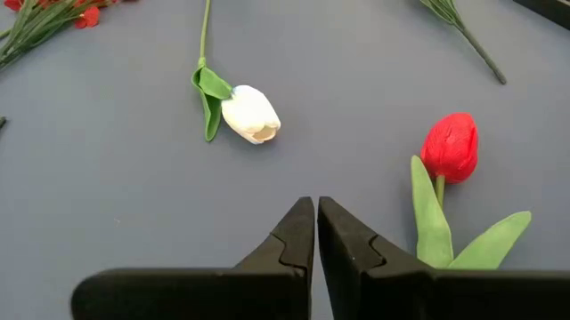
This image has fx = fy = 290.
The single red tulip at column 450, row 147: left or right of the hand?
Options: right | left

right

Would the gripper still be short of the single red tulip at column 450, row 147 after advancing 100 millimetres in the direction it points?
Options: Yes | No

No

